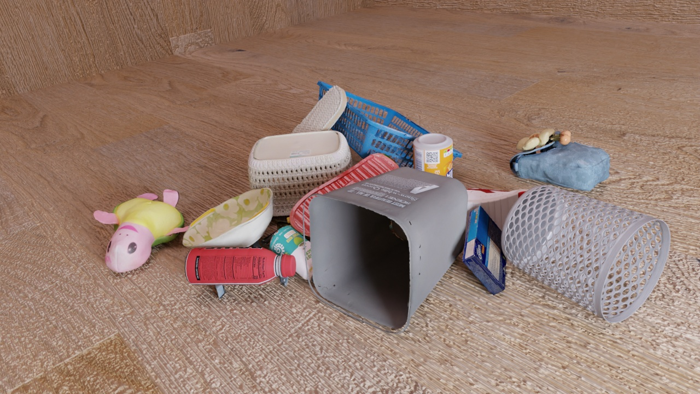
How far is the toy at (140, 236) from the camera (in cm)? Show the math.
Opposite edges: (104, 257), (187, 227)
Actual size across the view ≈ 17.7 cm
Size in the image = √((187 − 104)² + (257 − 227)²) = 88 px
Focal length ≈ 500 px
Depth = focal length × actual size ÷ size in the image = 500 × 17.7 ÷ 88 = 100.6 cm
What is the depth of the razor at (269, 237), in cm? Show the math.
Opposite edges: (285, 218), (260, 243)
Actual size across the view ≈ 7.0 cm
Size in the image = √((285 − 260)² + (243 − 218)²) = 35 px
Depth = focal length × actual size ÷ size in the image = 500 × 7.0 ÷ 35 = 100.0 cm
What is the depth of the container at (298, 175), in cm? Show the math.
Opposite edges: (248, 164), (351, 164)
Actual size across the view ≈ 22.1 cm
Size in the image = 351 − 248 = 103 px
Depth = focal length × actual size ÷ size in the image = 500 × 22.1 ÷ 103 = 107.3 cm
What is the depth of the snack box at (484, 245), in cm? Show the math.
Opposite edges: (478, 206), (494, 294)
Actual size across the view ≈ 14.9 cm
Size in the image = √((494 − 478)² + (294 − 206)²) = 89 px
Depth = focal length × actual size ÷ size in the image = 500 × 14.9 ÷ 89 = 83.7 cm
